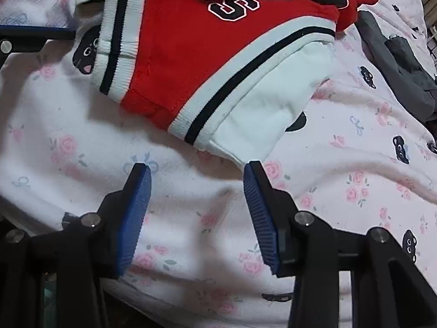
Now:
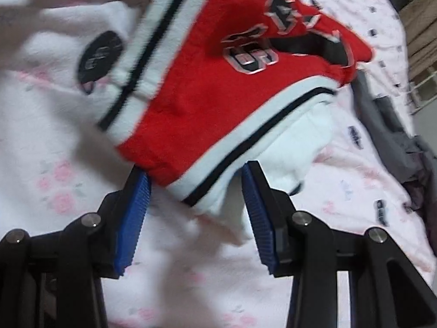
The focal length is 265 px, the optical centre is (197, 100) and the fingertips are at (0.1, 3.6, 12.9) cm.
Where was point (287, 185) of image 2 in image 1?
[285, 119]
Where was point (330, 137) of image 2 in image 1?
[329, 72]
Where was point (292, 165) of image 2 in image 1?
[286, 98]
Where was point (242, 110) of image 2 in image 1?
[227, 52]
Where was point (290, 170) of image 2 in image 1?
[285, 103]
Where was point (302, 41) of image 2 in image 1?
out of view
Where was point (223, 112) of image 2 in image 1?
[208, 56]
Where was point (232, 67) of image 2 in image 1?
[216, 18]
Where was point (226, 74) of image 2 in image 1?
[210, 24]
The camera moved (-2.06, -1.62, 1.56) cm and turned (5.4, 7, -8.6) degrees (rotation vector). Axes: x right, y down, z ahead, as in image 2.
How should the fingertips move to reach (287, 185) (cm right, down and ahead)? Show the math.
In image 1: (285, 119)
Lens distortion: too large to triangulate
Estimated depth ≈ 13.6 cm
Right of the camera ≈ 5.0 cm
Down from the camera ≈ 4.7 cm
Offset = (right, down, depth) − fingertips = (5.0, 4.7, 13.6) − (0.1, 3.6, 12.9) = (4.9, 1.1, 0.7) cm
If I closed now, would that point be between the fingertips? maybe
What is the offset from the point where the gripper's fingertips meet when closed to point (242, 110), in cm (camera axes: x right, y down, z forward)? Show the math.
In image 1: (227, 52)
Lens distortion: small
With the camera's turn undone = (227, 52) rotated by (-5.4, -7, 8.6) degrees = (199, 80)
Parallax in x = 199 − 242 = -43 px
Pixels from centre = 199 − 197 = 2 px
Depth = (focal length × move right − pixels from centre × move ahead) / parallax = (265 × (-2.06) − 2 × 1.56) / (-43) = (-545.9 − 3.12) / (-43) = -549.02 / (-43) = 12.8 cm
Right of the camera = (x − centre x) × depth / focal length = (242 − 197) × 12.8 / 265 = 2.2 cm
Down from the camera = (y − centre y) × depth / focal length = (110 − 100) × 12.8 / 265 = 0.5 cm
Offset = (right, down, depth) − fingertips = (2.2, 0.5, 12.8) − (0.1, 3.6, 12.9) = (2.1, -3.1, -0.1) cm
If I closed now, would that point be between the fingertips? no
